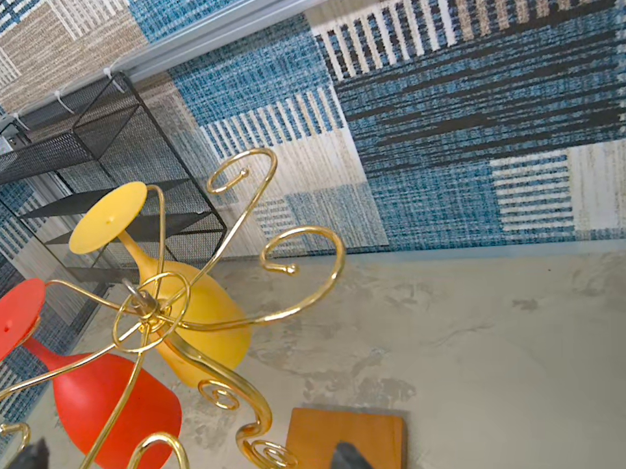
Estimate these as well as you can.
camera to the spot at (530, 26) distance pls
About 49.1 centimetres

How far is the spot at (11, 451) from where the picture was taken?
About 65.0 centimetres

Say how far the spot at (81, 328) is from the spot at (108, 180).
About 35.0 centimetres

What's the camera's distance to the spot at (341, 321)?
About 63.2 centimetres

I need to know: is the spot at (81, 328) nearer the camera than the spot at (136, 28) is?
No

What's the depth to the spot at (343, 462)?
About 9.4 centimetres

